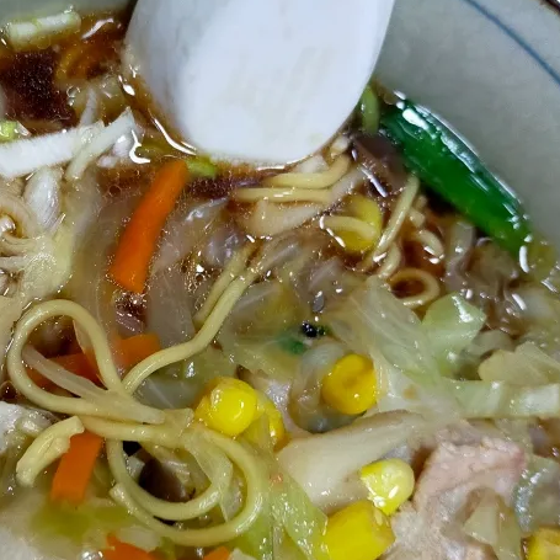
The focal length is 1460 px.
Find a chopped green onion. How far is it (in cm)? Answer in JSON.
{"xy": [456, 172], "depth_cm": 26.5}
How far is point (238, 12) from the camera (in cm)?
23.1
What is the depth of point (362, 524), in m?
0.224
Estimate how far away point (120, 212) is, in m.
0.254
